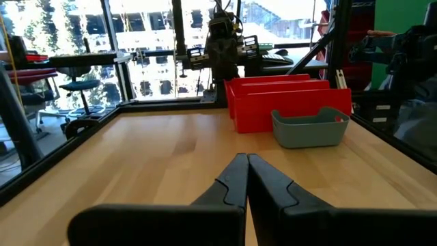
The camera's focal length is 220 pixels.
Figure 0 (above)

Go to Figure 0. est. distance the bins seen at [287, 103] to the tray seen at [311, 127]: 10cm.
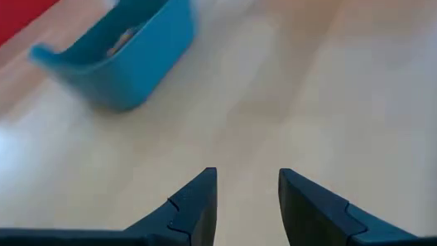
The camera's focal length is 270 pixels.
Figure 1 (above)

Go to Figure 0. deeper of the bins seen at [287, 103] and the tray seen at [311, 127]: The bins.
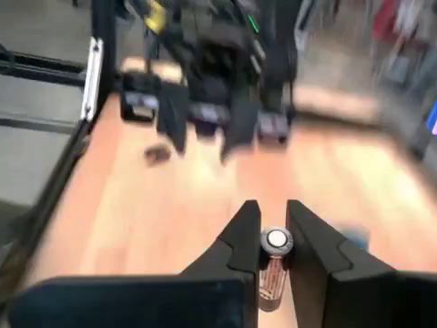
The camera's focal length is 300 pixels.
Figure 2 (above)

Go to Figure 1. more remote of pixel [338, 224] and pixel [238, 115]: Pixel [238, 115].
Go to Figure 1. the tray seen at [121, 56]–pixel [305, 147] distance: 15cm.
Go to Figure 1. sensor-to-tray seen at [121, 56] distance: 21cm.
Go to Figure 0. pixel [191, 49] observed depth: 59cm.
